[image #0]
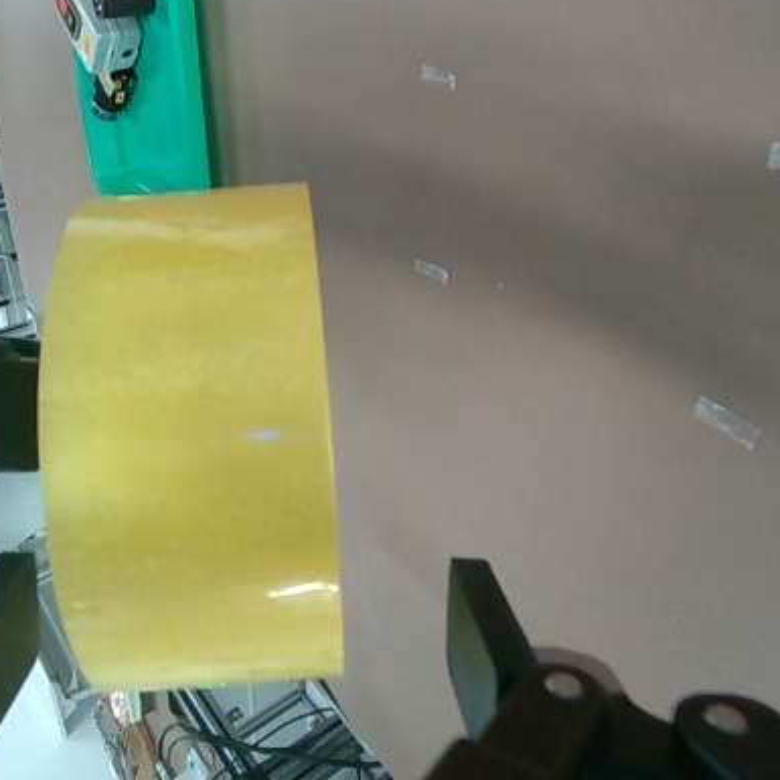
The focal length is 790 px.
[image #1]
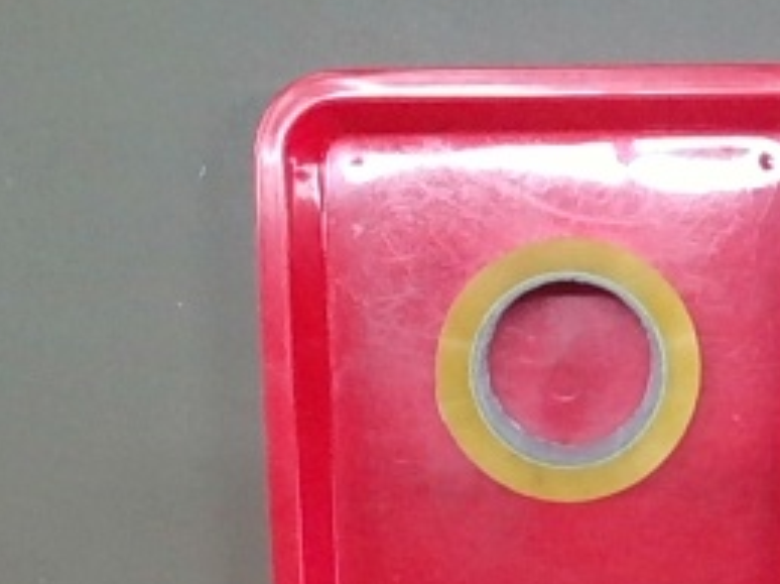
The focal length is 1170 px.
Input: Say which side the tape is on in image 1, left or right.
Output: Right
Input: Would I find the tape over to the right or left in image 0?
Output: Left
